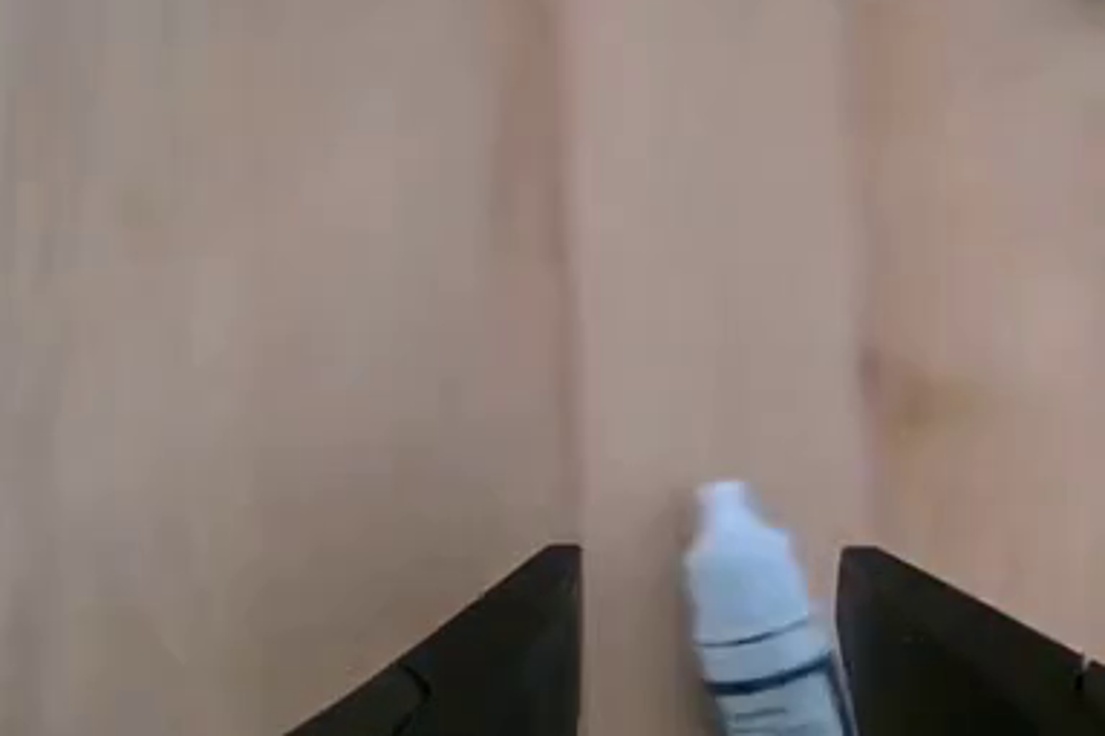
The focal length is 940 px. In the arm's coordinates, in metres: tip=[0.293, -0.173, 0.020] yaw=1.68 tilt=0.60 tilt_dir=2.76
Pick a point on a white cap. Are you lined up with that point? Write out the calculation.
White cap: pixel (742, 575)
Going straight down, the gripper lands at: (643, 595)
Gap right in the picture: about 0.008 m
Gap up in the picture: about 0.002 m
Picture right, in the arm's axes = (cos(yaw), sin(yaw)) = (cos(1.68), sin(1.68)) = (-0.109, 0.994)
Picture up, in the arm's axes = (-sin(yaw), cos(yaw)) = (-0.994, -0.109)
Move = gap right * picture right + gap up * picture up = 0.008 * (-0.109, 0.994) + 0.002 * (-0.994, -0.109) = (-0.003, 0.008) m
Target = tip + move = (0.293, -0.173) + (-0.003, 0.008) = (0.290, -0.165) m
Distance to move = sqrt((-0.003)^2 + 0.008^2) = 0.009 m
Lined up (within 0.02 m)? 0.009 < 0.02, so yes
